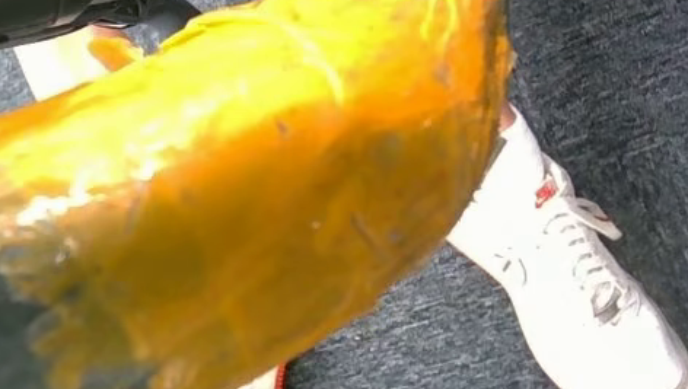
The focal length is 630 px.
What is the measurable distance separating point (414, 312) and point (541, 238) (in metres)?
0.166

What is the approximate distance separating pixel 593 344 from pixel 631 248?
0.115 meters

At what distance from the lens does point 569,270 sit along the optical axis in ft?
1.492

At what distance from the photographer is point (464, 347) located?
1.856 ft

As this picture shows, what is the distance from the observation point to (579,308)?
454mm

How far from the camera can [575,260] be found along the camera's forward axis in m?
0.454

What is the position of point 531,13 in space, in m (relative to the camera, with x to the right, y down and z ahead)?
(0.172, -0.169, 0.599)

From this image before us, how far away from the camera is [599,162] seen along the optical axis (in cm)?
55.2

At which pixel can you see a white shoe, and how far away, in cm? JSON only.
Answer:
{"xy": [583, 281], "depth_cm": 45.2}

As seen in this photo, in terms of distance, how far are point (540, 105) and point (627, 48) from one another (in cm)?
8.4

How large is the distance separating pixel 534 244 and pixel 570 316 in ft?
0.178

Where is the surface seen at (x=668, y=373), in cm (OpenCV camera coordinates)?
(20.8, 11.5, 43.9)

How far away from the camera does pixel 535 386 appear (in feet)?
1.767

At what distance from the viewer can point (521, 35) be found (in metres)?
0.598

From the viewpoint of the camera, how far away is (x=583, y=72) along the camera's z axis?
1.874ft
